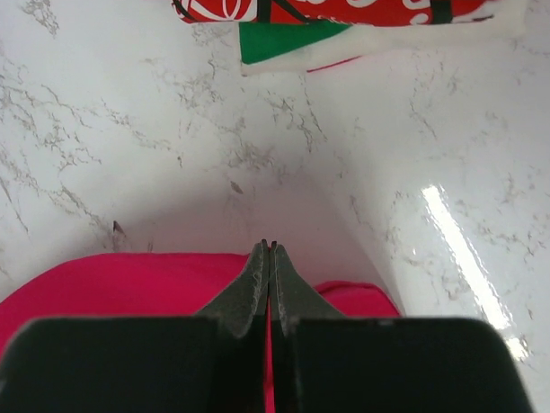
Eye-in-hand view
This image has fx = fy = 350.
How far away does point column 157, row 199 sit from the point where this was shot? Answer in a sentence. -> Point column 157, row 199 sits about 30.6 centimeters away.
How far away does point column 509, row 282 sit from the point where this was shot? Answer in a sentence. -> Point column 509, row 282 sits about 22.9 centimeters away.
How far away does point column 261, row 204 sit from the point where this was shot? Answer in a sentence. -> Point column 261, row 204 sits about 27.6 centimeters away.
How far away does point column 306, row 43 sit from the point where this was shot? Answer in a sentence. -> Point column 306, row 43 sits about 21.4 centimeters away.
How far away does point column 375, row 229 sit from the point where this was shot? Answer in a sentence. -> Point column 375, row 229 sits about 25.1 centimeters away.
